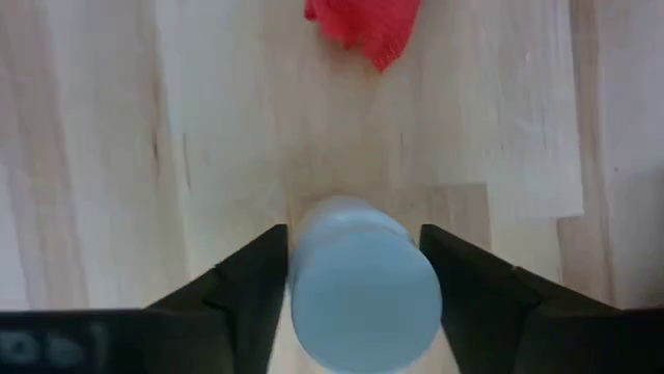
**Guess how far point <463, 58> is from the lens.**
5.8 inches.

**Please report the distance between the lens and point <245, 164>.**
5.8 inches.

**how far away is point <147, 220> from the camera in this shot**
5.8 inches.

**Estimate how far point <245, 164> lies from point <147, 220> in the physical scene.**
2.0 inches.

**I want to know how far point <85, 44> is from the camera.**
5.6 inches.

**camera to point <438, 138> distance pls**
5.9 inches.

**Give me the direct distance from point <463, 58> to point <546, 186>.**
2.7 inches.

